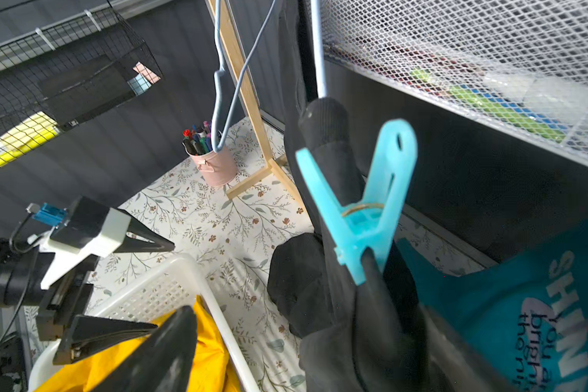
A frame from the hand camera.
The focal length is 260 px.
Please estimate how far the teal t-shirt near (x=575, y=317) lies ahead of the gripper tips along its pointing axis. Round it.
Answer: 9 centimeters.
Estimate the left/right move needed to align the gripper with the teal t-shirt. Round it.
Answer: 23 centimeters right.
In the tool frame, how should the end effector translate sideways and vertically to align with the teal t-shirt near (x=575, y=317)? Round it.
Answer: 23 centimeters right / 12 centimeters down.
